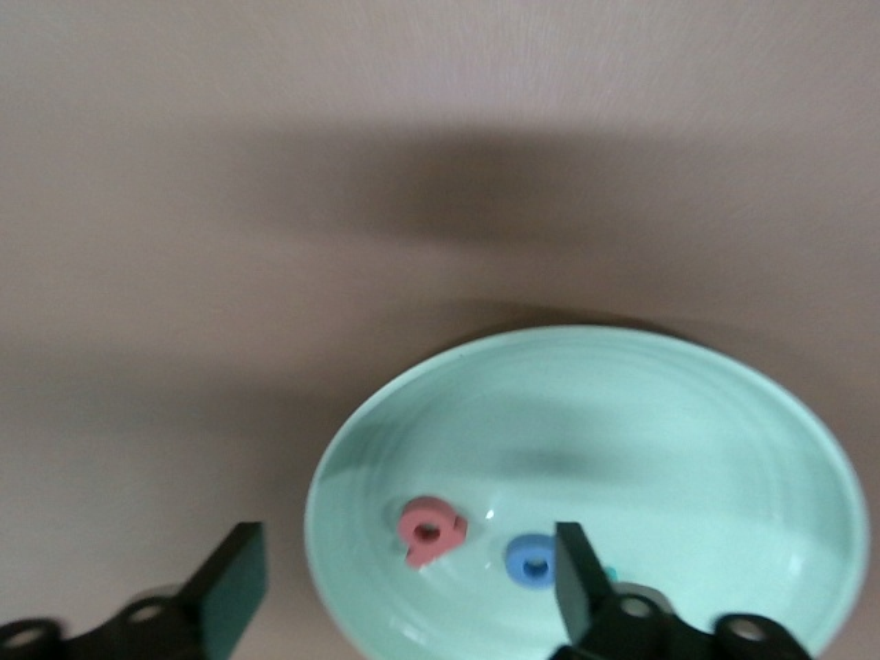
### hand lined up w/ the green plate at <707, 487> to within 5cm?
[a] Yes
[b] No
b

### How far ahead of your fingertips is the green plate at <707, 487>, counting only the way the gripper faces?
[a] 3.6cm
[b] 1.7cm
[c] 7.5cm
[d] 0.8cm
a

